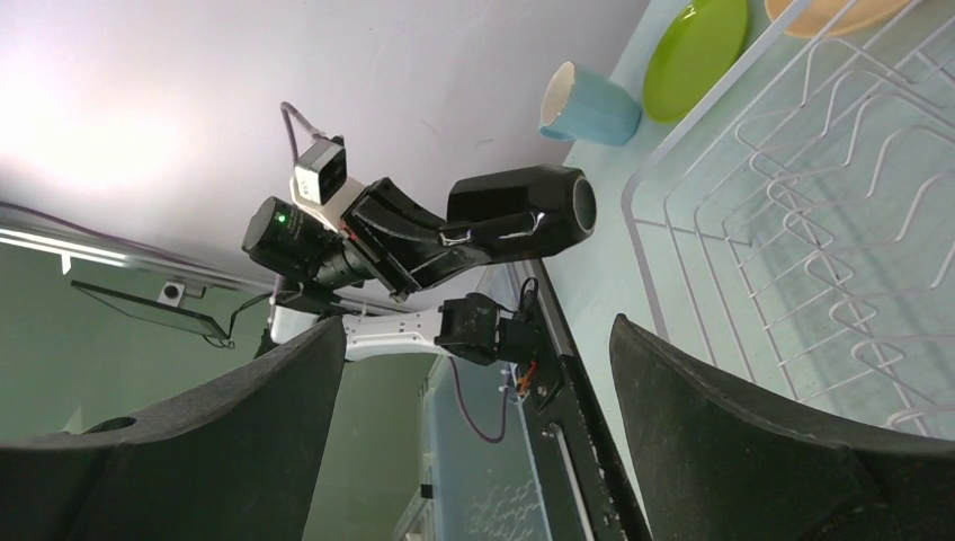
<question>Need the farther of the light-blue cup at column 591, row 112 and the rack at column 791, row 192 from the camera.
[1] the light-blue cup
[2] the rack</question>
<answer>1</answer>
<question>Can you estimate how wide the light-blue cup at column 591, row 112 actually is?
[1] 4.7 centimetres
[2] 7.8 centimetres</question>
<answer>2</answer>
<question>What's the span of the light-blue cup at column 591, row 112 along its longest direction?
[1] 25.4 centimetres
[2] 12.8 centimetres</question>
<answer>2</answer>
